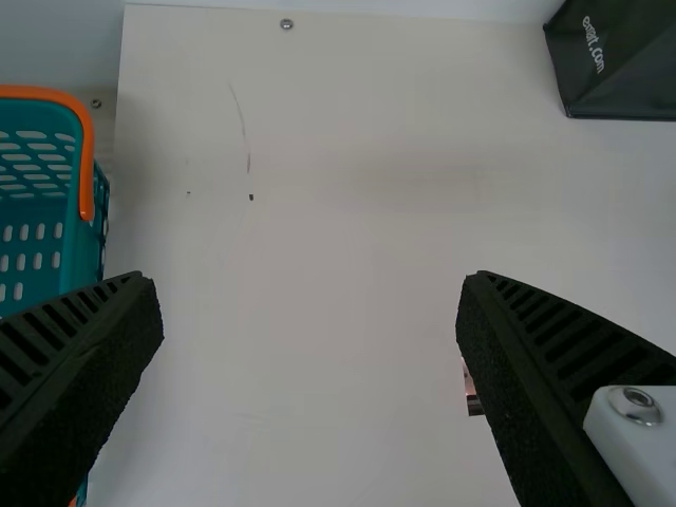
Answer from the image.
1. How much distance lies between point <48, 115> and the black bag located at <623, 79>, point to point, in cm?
Roughly 54.3 cm.
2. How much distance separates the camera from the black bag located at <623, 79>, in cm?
Roughly 40.7 cm.
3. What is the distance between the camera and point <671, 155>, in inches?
Roughly 18.5 in.
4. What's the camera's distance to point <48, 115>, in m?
Roughly 0.356 m.
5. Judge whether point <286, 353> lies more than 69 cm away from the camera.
No.
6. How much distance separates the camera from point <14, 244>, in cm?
Roughly 48.9 cm.
